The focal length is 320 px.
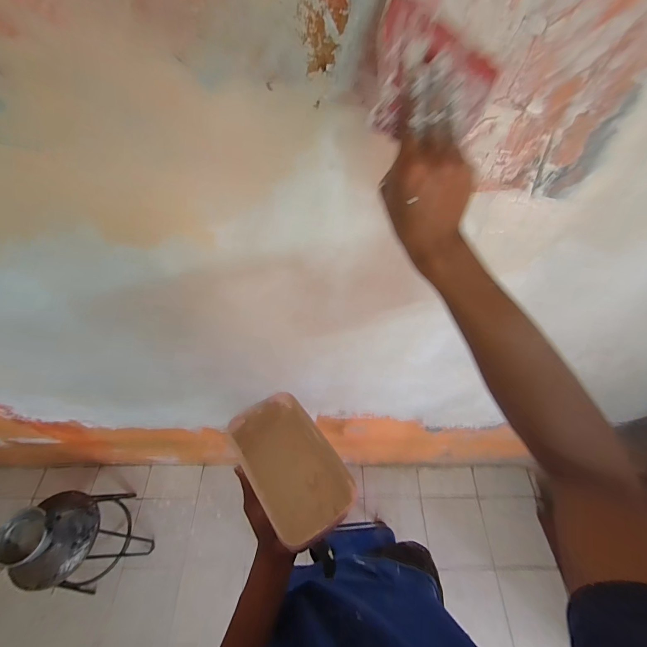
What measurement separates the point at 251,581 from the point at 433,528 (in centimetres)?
154.3

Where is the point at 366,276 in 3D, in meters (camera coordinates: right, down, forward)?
(0.070, -0.076, 0.524)

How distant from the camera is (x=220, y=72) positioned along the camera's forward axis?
0.316 meters

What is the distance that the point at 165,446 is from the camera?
1.792 m

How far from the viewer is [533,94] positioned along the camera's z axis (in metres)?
0.325

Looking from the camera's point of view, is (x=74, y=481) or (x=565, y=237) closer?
(x=565, y=237)

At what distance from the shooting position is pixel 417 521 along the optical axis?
166.3 cm

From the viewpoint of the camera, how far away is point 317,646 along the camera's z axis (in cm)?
33.1

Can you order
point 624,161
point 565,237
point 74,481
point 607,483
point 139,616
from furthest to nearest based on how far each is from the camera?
point 74,481, point 139,616, point 565,237, point 624,161, point 607,483

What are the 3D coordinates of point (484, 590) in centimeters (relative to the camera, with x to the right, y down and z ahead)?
(69.2, 114.7, 137.6)

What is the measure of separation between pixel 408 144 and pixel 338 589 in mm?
500

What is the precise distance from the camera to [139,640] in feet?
4.695

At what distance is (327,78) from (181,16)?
135 millimetres

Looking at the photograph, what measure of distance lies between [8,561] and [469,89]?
1.885m

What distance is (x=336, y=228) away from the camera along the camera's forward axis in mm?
458

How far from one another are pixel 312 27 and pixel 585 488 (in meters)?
0.472

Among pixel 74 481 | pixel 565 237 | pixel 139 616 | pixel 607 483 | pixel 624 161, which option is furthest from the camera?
pixel 74 481

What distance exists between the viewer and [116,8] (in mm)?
275

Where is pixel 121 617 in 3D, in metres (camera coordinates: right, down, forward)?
(-0.922, 1.340, 1.460)

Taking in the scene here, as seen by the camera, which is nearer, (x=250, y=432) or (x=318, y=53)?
(x=318, y=53)

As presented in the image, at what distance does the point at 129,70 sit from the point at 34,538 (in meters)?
1.649

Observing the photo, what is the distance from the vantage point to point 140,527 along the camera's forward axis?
1.641 meters

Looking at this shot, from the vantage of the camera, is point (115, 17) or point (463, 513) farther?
point (463, 513)
